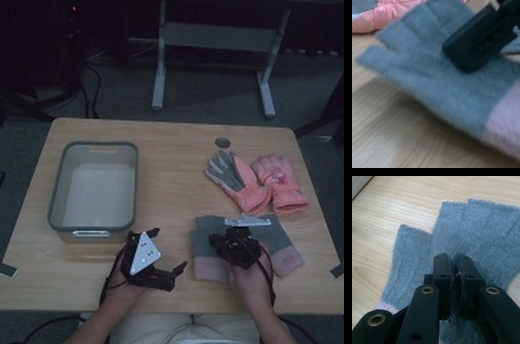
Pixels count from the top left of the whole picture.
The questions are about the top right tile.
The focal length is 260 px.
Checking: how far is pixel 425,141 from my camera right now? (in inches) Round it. 7 in.
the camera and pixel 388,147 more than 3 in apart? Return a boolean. true
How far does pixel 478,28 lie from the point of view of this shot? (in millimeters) 166 mm from the camera.
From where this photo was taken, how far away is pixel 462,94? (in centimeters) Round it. About 17 cm.
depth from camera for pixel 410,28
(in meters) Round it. 0.20 m.
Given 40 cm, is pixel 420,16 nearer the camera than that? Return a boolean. true
